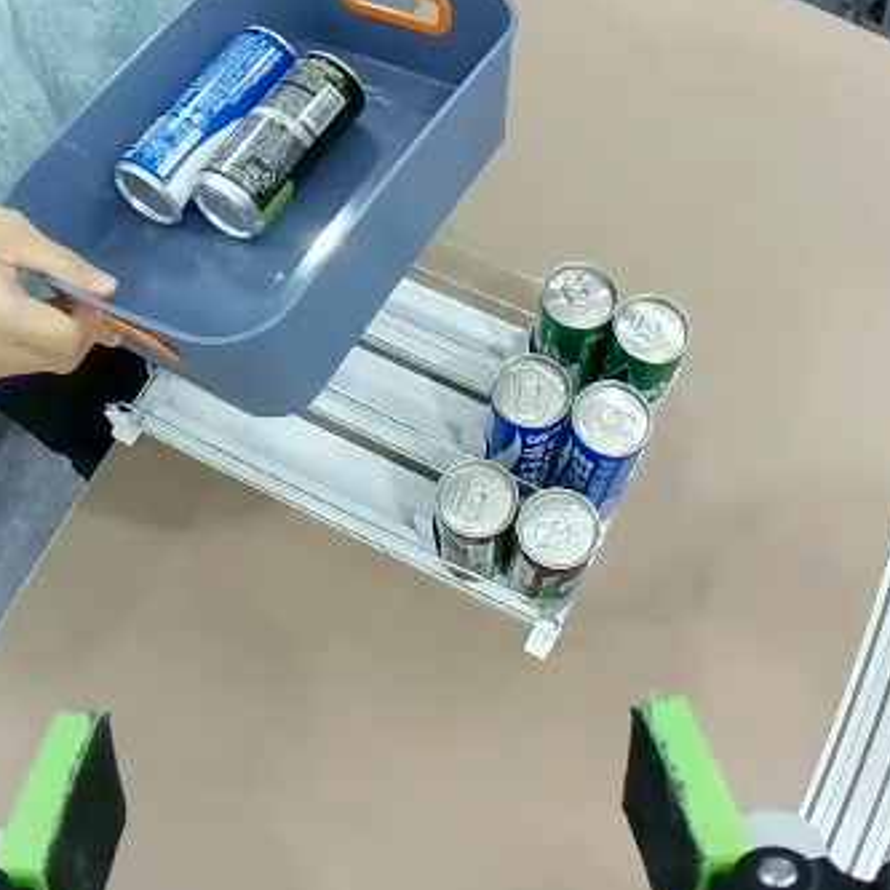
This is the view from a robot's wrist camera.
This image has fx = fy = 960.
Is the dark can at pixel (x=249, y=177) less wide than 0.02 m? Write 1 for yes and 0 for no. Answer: 0
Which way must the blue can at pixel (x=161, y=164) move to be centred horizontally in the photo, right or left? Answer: Right
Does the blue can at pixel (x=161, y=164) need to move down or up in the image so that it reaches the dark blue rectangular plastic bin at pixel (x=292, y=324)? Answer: Down
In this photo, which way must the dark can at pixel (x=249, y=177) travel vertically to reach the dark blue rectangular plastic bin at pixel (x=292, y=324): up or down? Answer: Down
